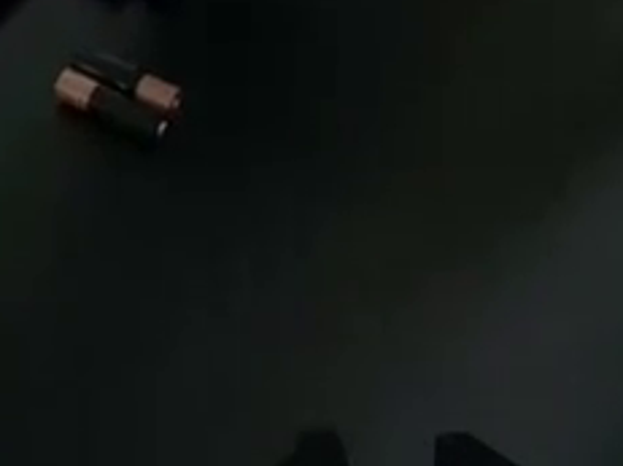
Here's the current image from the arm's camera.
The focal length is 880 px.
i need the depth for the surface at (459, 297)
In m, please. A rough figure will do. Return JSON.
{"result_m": 0.36}
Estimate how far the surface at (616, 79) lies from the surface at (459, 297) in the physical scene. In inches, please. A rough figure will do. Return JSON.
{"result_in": 6}
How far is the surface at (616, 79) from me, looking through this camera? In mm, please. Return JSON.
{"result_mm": 427}
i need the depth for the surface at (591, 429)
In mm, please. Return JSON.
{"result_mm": 336}
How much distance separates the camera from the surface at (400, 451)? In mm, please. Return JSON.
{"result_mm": 321}
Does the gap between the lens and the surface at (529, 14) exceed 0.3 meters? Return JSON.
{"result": true}
